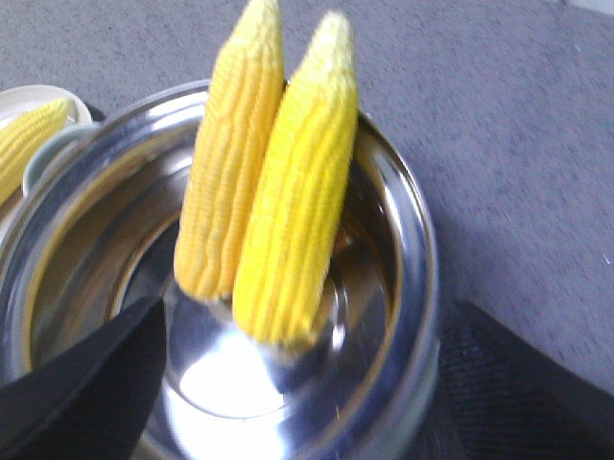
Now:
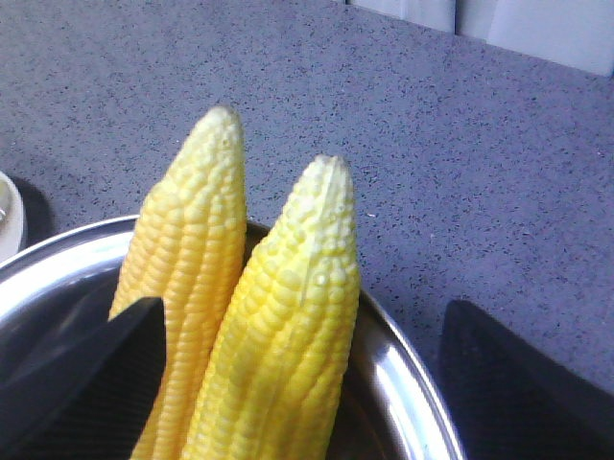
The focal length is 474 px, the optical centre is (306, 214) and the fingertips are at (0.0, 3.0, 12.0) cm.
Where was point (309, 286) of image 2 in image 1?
[328, 90]
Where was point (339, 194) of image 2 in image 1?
[345, 34]
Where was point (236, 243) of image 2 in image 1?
[278, 80]
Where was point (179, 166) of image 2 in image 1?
[242, 26]
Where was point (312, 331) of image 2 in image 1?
[329, 120]
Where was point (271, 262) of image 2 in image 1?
[304, 77]
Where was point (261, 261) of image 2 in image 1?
[298, 78]
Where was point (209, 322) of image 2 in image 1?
[263, 134]
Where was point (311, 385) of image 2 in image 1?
[330, 158]
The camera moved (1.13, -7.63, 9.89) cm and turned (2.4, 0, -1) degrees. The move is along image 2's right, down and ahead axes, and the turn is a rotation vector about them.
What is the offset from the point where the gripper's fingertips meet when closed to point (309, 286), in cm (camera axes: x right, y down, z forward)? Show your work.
Same point in image 1: (328, 90)
Lens distortion: small
With the camera's turn undone = (328, 90) rotated by (-2.4, 0, 1) degrees = (330, 111)
Disparity in y = 111 - 286 = -175 px
Pixels from centre = 111 - 214 = -103 px
Depth = (focal length * move down - pixels from centre * move ahead) / disparity = (474 * (-7.63) - (-103) * 9.89) / (-175) = (-3616.62 - (-1018.67)) / (-175) = -2597.95 / (-175) = 14.8 cm
Right of the camera = (x - centre x) * depth / focal length = (309 - 306) * 14.8 / 474 = 0.1 cm
Down from the camera = (y - centre y) * depth / focal length = (286 - 214) * 14.8 / 474 = 2.2 cm
From the fingertips = (right, down, depth) - fingertips = (0.1, 2.2, 14.8) - (0.0, 3.0, 12.0) = (0.1, -0.8, 2.8) cm
Would the fingertips close on that exact spot? no
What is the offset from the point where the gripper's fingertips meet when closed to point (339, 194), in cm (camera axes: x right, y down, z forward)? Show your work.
Same point in image 1: (345, 34)
Lens distortion: small
With the camera's turn undone = (345, 34) rotated by (-2.4, 0, 1) degrees = (347, 57)
Disparity in y = 57 - 194 = -137 px
Pixels from centre = 57 - 214 = -157 px
Depth = (focal length * move down - pixels from centre * move ahead) / disparity = (474 * (-7.63) - (-157) * 9.89) / (-137) = (-3616.62 - (-1552.73)) / (-137) = -2063.89 / (-137) = 15.1 cm
Right of the camera = (x - centre x) * depth / focal length = (339 - 306) * 15.1 / 474 = 1.1 cm
Down from the camera = (y - centre y) * depth / focal length = (194 - 214) * 15.1 / 474 = -0.6 cm
From the fingertips = (right, down, depth) - fingertips = (1.1, -0.6, 15.1) - (0.0, 3.0, 12.0) = (1.1, -3.6, 3.1) cm
Would the fingertips close on that exact spot? no
